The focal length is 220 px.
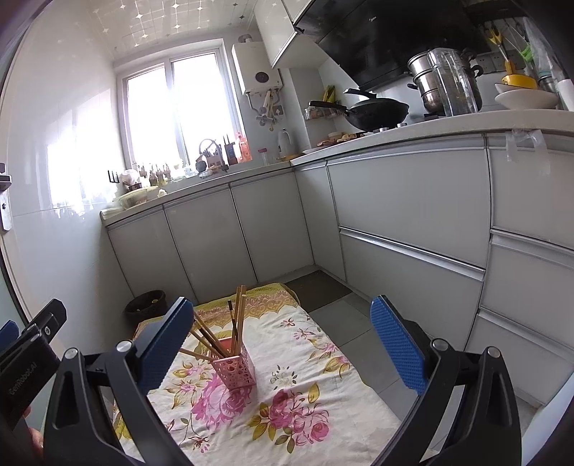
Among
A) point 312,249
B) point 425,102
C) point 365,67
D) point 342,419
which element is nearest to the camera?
point 342,419

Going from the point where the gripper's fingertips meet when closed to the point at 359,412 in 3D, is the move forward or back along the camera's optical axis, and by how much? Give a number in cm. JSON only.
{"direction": "forward", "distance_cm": 15.1}

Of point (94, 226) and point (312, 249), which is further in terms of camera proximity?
point (312, 249)

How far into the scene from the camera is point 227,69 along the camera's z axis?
5.126 ft

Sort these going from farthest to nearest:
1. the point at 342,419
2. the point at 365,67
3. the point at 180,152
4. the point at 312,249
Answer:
the point at 180,152 → the point at 312,249 → the point at 365,67 → the point at 342,419

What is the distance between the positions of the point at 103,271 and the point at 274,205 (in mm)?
1056

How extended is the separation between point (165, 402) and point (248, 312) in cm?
40.1

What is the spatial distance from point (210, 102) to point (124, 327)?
1.862 metres

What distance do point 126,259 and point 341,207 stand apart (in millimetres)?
1226

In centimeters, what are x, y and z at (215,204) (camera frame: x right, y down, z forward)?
(-38.0, -18.8, 120.3)

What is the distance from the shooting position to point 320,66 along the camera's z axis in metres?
1.392

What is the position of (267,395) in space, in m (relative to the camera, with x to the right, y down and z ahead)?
(-0.032, 0.327, 0.371)

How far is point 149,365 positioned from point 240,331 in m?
0.399

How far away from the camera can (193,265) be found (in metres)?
1.220

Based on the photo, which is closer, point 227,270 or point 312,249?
point 227,270

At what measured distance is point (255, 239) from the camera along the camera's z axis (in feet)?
4.343

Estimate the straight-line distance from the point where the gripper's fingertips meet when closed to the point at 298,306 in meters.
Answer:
0.580

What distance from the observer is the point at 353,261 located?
1.016 meters

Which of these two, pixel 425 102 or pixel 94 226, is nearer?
pixel 425 102

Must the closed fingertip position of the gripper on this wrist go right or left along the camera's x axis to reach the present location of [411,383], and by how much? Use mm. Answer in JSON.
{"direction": "right", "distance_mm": 49}

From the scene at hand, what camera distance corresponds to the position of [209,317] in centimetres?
70.0

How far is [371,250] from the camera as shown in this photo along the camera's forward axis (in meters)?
0.846

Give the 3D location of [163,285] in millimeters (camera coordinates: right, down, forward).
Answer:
(-721, 291, 1179)

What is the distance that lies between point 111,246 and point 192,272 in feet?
1.780

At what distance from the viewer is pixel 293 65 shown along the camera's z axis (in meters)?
1.332

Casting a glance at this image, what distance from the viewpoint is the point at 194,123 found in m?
1.647

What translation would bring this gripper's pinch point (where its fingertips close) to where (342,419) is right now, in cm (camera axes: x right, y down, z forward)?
(10.2, 28.1, 14.9)
